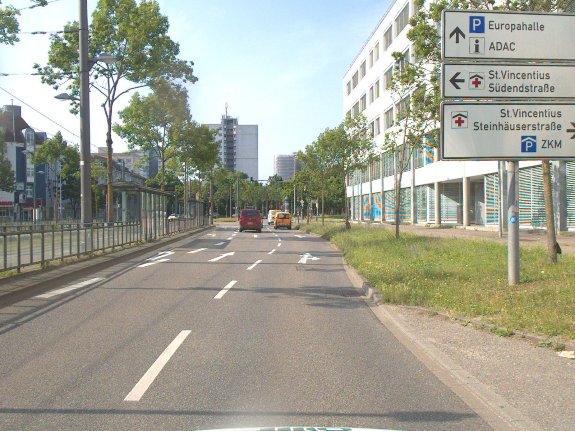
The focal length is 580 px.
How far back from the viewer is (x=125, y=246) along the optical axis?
72.1 ft

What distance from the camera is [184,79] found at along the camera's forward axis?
2364 centimetres

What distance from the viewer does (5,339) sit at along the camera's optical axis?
22.5 feet

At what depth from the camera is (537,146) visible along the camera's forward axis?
1043cm

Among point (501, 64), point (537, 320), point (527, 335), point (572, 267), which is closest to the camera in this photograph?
point (527, 335)

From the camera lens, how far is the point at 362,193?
67207 mm

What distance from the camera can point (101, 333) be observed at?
7480mm

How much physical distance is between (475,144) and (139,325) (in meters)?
6.43

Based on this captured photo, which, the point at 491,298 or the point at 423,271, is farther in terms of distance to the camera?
the point at 423,271

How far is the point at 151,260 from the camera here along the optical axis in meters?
18.6

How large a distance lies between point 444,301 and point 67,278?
319 inches

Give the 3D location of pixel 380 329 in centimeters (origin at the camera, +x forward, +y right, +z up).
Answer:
(819, 131, -153)

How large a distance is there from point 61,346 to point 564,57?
372 inches

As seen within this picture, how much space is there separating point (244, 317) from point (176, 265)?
8.64m

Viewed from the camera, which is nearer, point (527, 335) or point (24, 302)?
point (527, 335)

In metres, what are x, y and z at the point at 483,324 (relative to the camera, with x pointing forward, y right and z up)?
(7.96, 2.66, -1.42)

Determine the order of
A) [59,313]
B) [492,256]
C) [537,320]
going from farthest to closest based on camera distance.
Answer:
[492,256] → [59,313] → [537,320]

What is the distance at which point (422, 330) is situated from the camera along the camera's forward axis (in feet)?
25.8

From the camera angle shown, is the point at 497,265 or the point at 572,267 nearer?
the point at 572,267

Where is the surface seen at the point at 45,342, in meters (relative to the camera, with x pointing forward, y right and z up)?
(6.78, -2.86, -1.43)

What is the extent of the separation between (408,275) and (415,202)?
1360 inches

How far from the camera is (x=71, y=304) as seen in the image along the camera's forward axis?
32.2 ft

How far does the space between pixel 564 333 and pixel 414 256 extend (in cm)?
801
